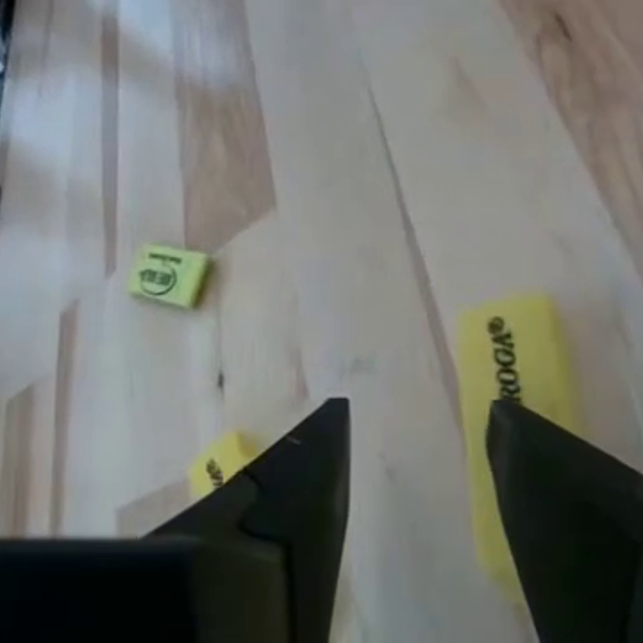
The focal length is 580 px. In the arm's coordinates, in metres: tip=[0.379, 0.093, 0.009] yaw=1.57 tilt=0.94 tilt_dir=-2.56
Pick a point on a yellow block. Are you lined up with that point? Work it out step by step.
Yellow block: at (170, 274)
Where the gripper would land if lowered vertically: (478, 440)
Error right in the picture ≈ -0.111 m
Error up in the picture ≈ 0.069 m
Picture right, in the arm's axes = (cos(yaw), sin(yaw)) = (cos(1.57), sin(1.57)) = (0.001, 1.000)
Picture up, in the arm's axes = (-sin(yaw), cos(yaw)) = (-1.000, 0.001)
Move = error right × picture right + error up × picture up = -0.111 × (0.001, 1.000) + 0.069 × (-1.000, 0.001) = (-0.069, -0.111) m
New position = tip + move = (0.379, 0.093) + (-0.069, -0.111) = (0.310, -0.018) m
Distance to move = √((-0.069)² + (-0.111)²) = 0.131 m
Lined up (within 0.02 m)? 0.131 ≥ 0.02, so no
